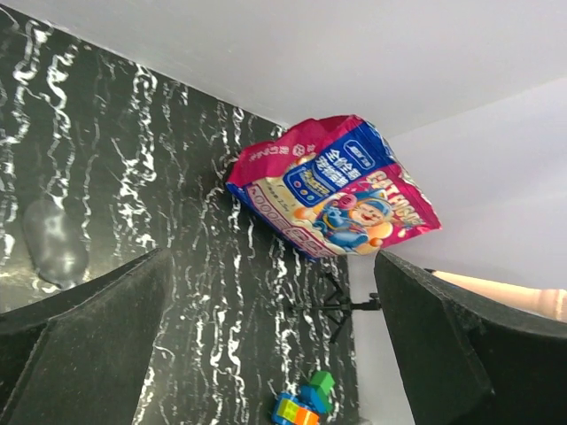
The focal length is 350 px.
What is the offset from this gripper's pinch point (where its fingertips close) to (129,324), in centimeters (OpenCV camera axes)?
(-4.4, 1.6, -4.1)

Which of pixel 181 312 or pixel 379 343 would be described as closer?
pixel 181 312

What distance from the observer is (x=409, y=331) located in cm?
11.3

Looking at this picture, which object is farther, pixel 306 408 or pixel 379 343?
pixel 379 343

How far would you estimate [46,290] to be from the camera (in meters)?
0.460

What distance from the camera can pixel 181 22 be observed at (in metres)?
0.548

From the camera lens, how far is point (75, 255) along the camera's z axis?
492 mm

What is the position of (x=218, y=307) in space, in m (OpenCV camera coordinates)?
(-0.109, 0.171, 0.643)

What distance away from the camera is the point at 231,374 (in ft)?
2.079

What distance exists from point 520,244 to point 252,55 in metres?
0.650

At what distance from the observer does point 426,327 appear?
10.0 cm

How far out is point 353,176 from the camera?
1.978 feet

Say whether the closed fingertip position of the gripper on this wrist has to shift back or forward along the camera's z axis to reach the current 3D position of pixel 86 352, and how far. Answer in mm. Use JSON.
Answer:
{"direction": "back", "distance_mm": 65}

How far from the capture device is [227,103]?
757mm

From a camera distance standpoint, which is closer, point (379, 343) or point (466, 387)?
point (466, 387)

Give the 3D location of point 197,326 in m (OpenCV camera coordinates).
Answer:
(-0.139, 0.194, 0.604)

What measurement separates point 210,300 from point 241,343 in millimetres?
108

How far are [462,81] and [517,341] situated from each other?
81.8 cm

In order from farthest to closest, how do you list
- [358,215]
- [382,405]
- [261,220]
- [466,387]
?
[382,405] → [261,220] → [358,215] → [466,387]

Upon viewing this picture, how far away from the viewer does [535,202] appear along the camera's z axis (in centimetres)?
69.6

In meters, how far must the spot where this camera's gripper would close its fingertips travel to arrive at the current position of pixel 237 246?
0.559

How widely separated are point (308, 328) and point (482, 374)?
0.762 metres

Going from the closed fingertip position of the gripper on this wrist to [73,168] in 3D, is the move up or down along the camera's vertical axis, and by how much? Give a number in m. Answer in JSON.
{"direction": "up", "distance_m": 0.088}

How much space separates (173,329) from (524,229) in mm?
708

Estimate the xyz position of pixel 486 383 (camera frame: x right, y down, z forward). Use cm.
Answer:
(4.4, 3.5, 7.2)

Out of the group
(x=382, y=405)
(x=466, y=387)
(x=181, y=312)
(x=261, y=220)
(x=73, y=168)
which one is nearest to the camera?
(x=466, y=387)

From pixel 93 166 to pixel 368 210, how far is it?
476 millimetres
